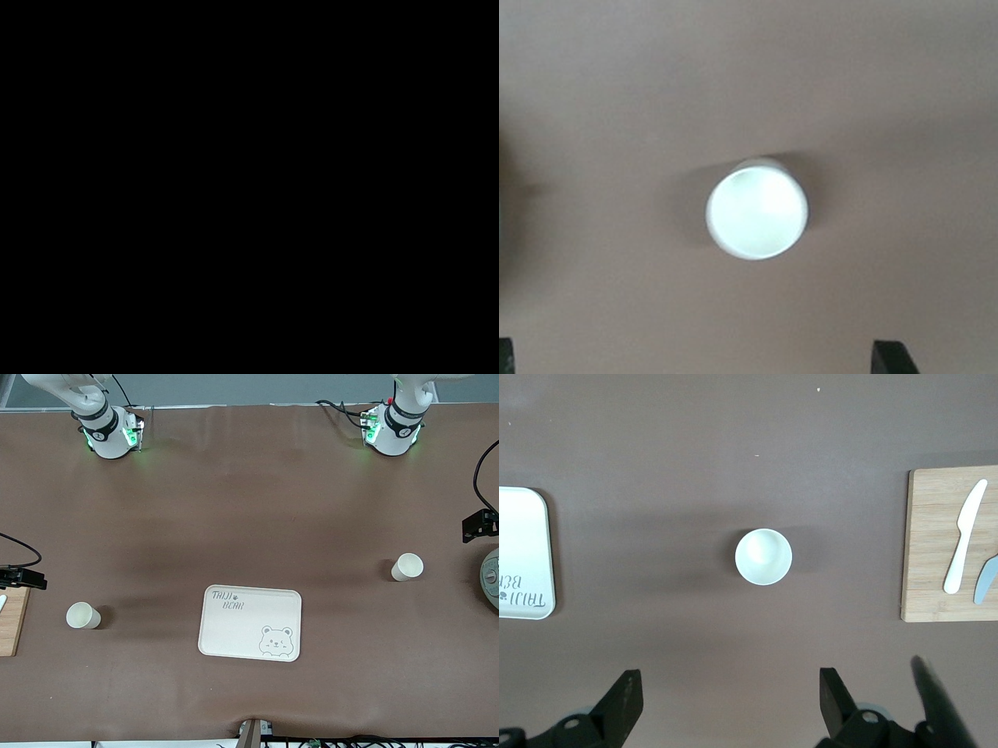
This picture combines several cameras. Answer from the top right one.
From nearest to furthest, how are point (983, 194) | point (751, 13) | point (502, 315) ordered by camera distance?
point (751, 13) → point (983, 194) → point (502, 315)

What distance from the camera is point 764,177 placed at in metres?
0.490

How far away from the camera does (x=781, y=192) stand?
0.491 metres

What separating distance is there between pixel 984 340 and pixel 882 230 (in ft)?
0.497

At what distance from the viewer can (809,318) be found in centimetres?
60.6

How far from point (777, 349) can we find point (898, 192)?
0.196 m

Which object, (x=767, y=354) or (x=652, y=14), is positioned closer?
(x=652, y=14)

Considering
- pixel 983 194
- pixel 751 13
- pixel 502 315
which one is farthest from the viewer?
pixel 502 315

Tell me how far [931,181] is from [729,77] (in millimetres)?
210

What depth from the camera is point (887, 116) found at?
552 millimetres

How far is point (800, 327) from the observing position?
0.609 meters

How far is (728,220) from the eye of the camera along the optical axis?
0.498m

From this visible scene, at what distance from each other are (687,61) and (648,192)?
130 millimetres

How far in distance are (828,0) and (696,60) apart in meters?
0.128

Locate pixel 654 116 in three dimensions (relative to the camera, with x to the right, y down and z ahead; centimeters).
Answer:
(-8.7, -6.6, 55.8)

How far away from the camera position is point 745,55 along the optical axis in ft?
1.777

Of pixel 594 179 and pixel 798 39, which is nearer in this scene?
pixel 798 39

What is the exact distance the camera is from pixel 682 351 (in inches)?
24.39

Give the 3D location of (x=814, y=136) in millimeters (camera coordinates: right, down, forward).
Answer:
(60, -47, 559)

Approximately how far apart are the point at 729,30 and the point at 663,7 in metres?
0.063

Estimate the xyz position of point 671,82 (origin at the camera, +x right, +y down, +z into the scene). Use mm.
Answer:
(-70, -96, 550)

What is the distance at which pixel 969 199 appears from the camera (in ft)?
1.872
